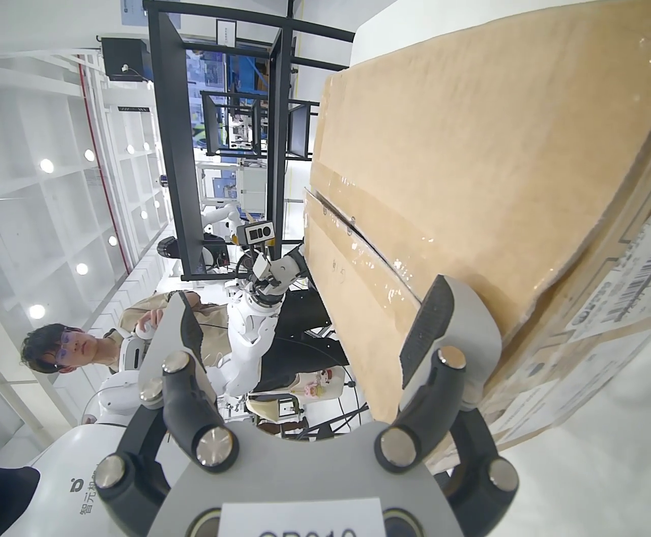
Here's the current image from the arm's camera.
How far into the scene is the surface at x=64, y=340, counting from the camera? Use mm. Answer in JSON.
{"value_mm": 852}
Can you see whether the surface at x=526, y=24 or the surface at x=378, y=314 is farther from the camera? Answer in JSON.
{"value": "surface at x=378, y=314"}
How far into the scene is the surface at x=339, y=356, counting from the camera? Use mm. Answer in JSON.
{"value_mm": 983}
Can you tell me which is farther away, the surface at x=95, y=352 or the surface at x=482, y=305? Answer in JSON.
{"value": "surface at x=95, y=352"}
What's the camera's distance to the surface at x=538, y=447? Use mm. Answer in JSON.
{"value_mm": 210}
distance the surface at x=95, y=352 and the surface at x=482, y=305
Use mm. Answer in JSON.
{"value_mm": 1295}
